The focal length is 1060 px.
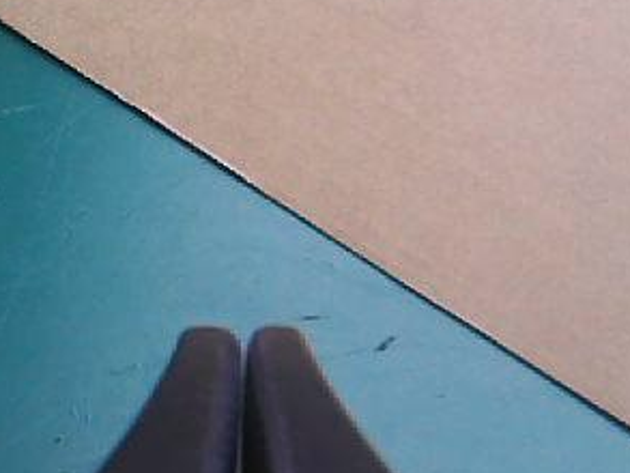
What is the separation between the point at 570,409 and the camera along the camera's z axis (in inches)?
9.96

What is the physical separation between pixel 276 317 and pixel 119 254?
0.043m

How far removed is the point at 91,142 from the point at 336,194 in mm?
67

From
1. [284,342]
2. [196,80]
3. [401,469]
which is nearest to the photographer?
[284,342]

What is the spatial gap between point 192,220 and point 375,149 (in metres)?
0.052

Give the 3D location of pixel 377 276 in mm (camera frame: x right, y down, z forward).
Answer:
(15, 10, 266)

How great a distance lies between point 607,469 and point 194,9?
162mm

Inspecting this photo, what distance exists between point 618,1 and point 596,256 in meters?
0.085

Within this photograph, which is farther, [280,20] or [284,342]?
[280,20]

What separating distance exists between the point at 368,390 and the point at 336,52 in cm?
9.8

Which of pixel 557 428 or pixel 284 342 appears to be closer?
pixel 284 342

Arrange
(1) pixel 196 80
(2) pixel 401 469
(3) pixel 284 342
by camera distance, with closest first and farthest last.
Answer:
(3) pixel 284 342
(2) pixel 401 469
(1) pixel 196 80

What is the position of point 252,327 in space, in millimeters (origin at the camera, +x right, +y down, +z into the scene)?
(-15, 22, 258)

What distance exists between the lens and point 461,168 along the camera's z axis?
280 mm

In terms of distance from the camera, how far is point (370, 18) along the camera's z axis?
0.304 m

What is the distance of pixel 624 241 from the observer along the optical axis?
27.3 centimetres

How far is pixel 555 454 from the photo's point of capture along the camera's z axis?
24.8 cm

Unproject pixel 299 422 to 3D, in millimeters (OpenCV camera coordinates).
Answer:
(-1, 16, 97)

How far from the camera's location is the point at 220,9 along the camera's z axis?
0.995 feet

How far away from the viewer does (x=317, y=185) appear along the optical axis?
0.276 metres

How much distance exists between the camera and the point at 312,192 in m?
0.275

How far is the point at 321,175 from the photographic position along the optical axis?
0.911 ft
